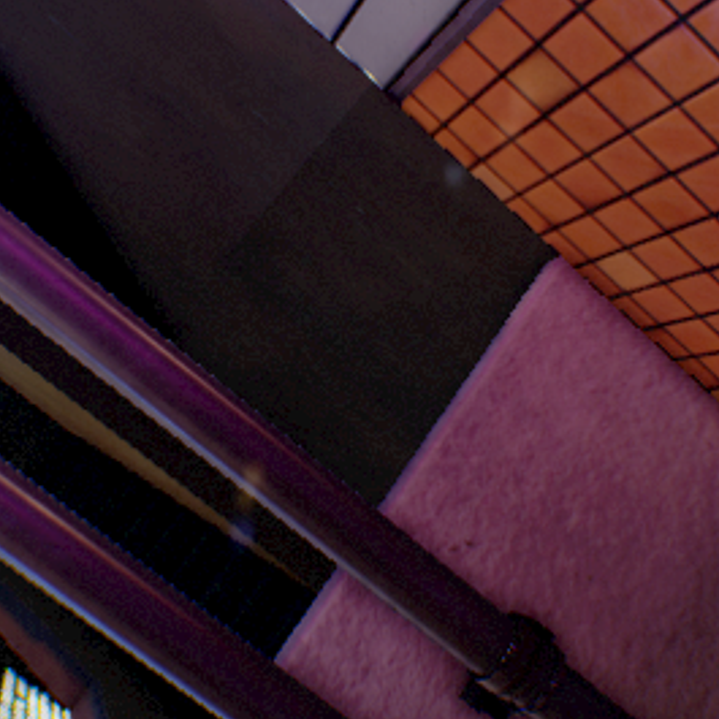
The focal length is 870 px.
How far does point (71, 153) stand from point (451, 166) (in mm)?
3802

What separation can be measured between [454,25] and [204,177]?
2.59 metres

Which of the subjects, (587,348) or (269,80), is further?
(269,80)

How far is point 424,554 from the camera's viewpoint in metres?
2.69

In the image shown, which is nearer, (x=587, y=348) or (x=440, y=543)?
(x=440, y=543)

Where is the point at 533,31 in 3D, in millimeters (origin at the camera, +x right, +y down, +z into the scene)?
(519, -983, 2554)

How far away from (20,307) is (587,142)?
1825 millimetres

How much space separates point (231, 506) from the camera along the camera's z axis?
18.4 ft

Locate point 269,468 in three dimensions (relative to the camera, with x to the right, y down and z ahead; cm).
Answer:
(-26, 31, 253)

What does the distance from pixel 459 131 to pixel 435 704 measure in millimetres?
2051

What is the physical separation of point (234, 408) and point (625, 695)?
195 centimetres

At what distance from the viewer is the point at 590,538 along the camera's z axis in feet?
11.0

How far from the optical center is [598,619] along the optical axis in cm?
333

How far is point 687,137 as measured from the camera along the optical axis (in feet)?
8.30

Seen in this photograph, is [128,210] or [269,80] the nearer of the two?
[269,80]

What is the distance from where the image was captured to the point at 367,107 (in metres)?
3.42

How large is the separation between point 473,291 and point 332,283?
49.7 inches

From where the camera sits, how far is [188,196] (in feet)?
18.0

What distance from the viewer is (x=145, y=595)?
2.38 m

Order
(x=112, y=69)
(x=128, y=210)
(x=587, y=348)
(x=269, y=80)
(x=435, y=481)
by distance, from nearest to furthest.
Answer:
(x=435, y=481), (x=587, y=348), (x=269, y=80), (x=112, y=69), (x=128, y=210)

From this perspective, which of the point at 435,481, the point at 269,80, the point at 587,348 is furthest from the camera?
the point at 269,80

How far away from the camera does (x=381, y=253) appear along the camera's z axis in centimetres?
444

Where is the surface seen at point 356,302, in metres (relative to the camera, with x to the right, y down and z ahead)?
(-0.01, -0.35, 5.21)
